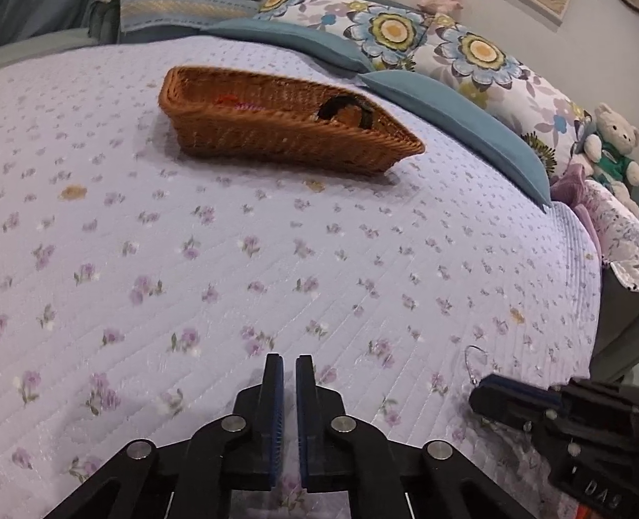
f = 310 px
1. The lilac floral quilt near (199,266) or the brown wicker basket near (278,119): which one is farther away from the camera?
Of the two, the lilac floral quilt near (199,266) and the brown wicker basket near (278,119), the farther is the brown wicker basket.
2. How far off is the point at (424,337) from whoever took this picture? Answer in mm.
The estimated depth of the point at (424,337) from the camera is 190mm.
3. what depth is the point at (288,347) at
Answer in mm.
Measured from the camera, the point at (288,347) is 151mm away.
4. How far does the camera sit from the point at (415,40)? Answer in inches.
In camera coordinates, the point at (415,40) has a depth of 34.8in.
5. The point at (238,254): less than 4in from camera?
no
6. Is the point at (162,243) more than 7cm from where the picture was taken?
yes
